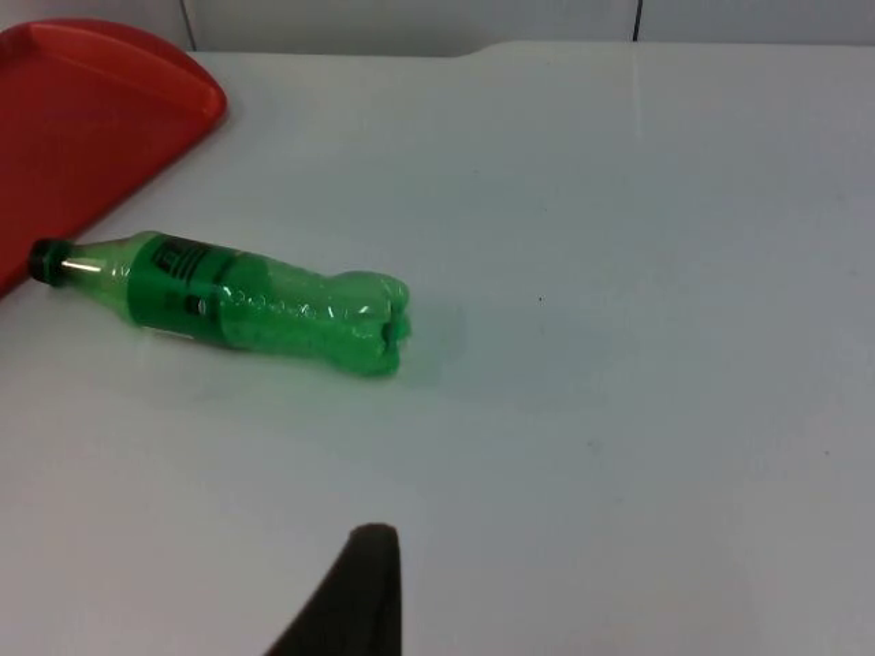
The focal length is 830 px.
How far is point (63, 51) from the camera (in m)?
0.727
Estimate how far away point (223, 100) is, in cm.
65.4
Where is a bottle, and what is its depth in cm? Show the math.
Pixel: (216, 294)
Endpoints: (29, 256), (407, 331)
Span in the image = √((407 - 29)² + (331 - 256)²) = 385 px
Actual span ≈ 23.8 cm
Depth = focal length · actual span / span in the image = 830 · 23.8 / 385 = 51.3 cm
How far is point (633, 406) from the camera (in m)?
0.470
